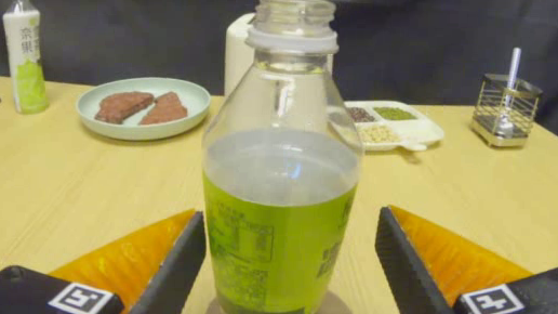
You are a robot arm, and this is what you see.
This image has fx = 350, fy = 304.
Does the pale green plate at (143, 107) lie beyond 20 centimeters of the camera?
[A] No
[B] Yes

[B] Yes

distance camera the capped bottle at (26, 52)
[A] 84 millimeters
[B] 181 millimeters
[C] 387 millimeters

[C] 387 millimeters

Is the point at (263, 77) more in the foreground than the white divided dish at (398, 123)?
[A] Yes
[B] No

[A] Yes

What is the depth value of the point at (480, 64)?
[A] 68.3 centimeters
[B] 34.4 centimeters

[A] 68.3 centimeters

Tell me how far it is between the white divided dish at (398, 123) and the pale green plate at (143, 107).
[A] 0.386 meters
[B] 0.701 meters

[A] 0.386 meters

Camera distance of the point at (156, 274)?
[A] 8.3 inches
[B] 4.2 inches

[B] 4.2 inches

